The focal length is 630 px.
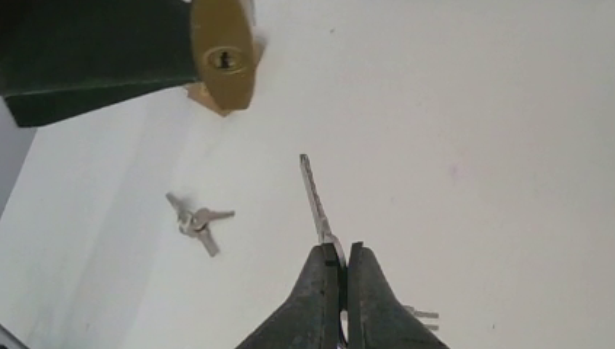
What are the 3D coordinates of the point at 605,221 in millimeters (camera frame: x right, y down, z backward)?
(155, 25, -315)

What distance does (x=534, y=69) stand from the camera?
368mm

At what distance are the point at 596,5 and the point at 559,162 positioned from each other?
9.7 centimetres

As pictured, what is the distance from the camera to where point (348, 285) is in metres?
0.12

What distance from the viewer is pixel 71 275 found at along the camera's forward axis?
0.60m

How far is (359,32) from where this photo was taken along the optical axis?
1.532 feet

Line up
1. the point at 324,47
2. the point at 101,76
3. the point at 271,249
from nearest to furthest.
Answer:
the point at 101,76 → the point at 271,249 → the point at 324,47

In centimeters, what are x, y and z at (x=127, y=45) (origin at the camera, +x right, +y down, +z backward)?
(-5.7, -4.1, -20.5)

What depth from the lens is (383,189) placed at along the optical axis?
409mm

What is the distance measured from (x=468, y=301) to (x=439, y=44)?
0.569ft

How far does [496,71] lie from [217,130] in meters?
0.25

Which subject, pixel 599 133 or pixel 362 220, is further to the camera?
pixel 362 220

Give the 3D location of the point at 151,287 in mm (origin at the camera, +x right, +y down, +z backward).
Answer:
(-128, 93, -526)

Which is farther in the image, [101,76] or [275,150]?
[275,150]

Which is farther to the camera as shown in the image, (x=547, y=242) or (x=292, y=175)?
(x=292, y=175)

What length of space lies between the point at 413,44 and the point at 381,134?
0.221 ft

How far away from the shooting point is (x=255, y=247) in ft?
1.52

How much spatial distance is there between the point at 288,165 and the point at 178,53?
0.27 m

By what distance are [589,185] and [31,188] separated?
58.9 centimetres

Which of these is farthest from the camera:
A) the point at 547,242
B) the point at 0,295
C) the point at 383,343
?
the point at 0,295

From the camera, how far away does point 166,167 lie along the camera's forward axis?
1.845ft

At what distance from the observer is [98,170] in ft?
2.07

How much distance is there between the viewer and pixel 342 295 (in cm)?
11.1
